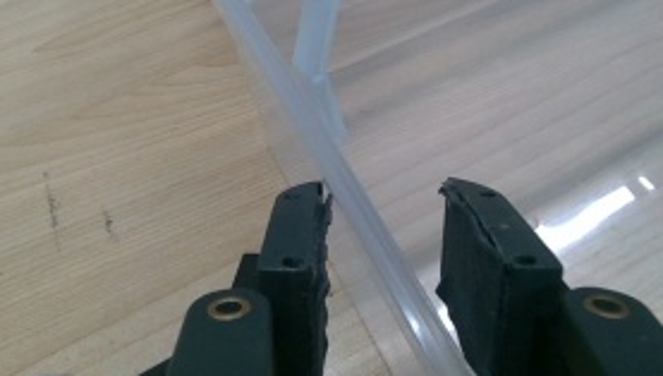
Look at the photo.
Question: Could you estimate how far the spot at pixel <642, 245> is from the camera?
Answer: ~189mm.

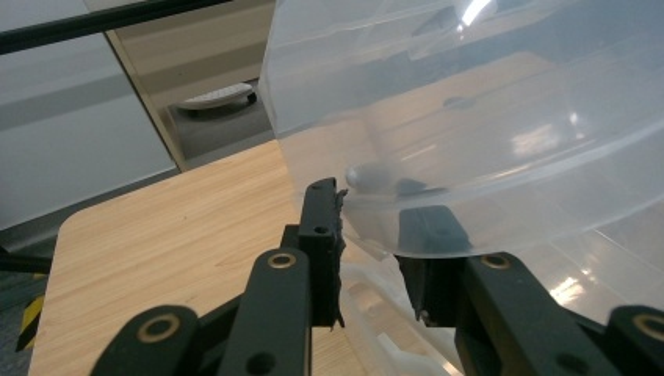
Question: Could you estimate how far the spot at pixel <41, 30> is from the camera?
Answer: ~775mm.

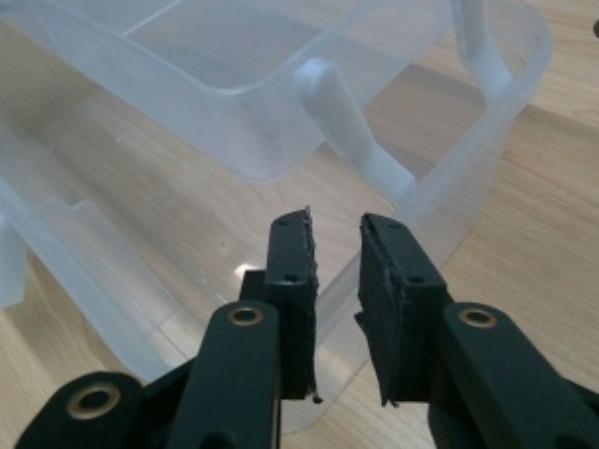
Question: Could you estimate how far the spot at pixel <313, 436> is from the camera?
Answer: ~183mm.

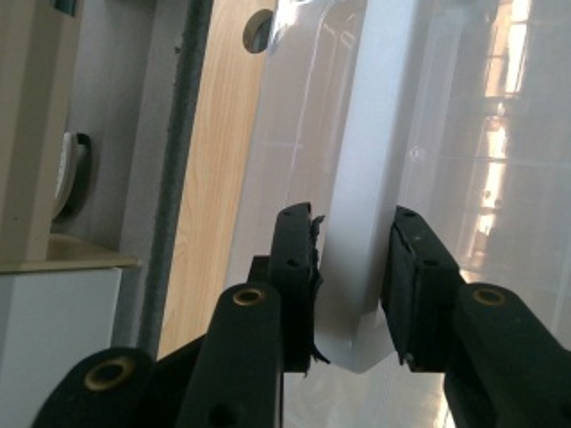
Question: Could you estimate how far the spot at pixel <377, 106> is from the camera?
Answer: ~101mm.

